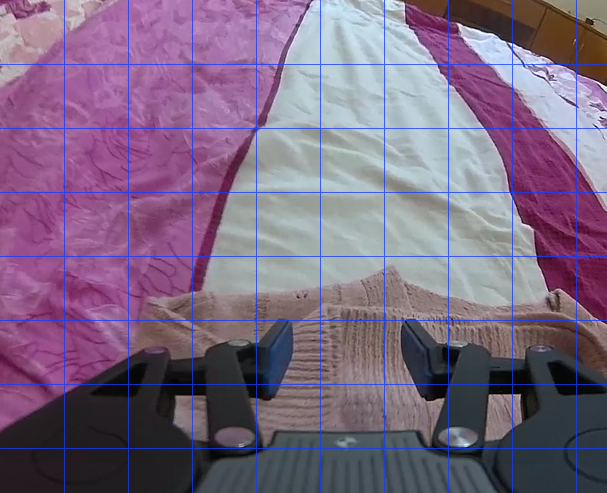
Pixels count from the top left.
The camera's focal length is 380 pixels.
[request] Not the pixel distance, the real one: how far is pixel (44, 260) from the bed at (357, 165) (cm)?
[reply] ~28.2 cm
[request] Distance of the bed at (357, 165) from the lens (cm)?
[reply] ~35.7 cm
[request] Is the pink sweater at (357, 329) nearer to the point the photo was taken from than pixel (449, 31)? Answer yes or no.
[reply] Yes
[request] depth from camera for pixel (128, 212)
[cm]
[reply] ~26.9 cm
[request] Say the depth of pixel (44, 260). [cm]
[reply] ~21.8 cm
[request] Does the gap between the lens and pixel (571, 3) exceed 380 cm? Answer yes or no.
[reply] No
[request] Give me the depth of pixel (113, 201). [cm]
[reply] ~27.7 cm
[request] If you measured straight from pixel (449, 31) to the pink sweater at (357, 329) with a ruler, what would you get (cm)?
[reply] ~110.8 cm
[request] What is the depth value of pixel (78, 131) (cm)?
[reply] ~30.9 cm
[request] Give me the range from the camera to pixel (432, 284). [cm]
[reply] ~27.9 cm
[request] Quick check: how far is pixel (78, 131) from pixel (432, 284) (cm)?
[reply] ~34.5 cm
